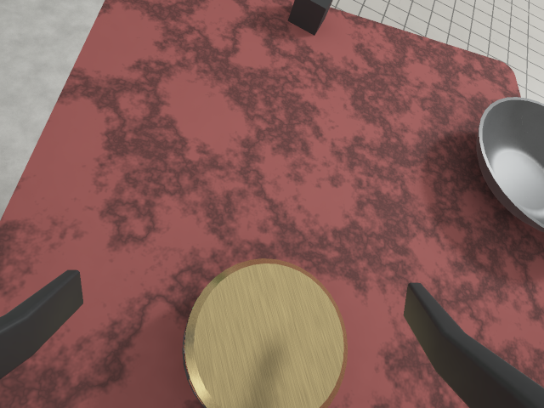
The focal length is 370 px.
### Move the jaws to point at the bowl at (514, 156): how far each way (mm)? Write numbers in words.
Right two hundred twenty-four millimetres and up eleven millimetres.

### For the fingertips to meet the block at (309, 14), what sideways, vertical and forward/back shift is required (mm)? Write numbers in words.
Right thirty-eight millimetres, up one hundred thirty-three millimetres and forward two hundred fifty-four millimetres.

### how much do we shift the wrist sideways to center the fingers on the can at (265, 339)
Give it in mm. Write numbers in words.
Right five millimetres.

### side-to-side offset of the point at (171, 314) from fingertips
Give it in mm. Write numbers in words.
Left forty-nine millimetres.

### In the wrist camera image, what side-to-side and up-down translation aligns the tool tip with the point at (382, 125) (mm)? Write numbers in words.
Right ninety-nine millimetres and up thirty-nine millimetres.

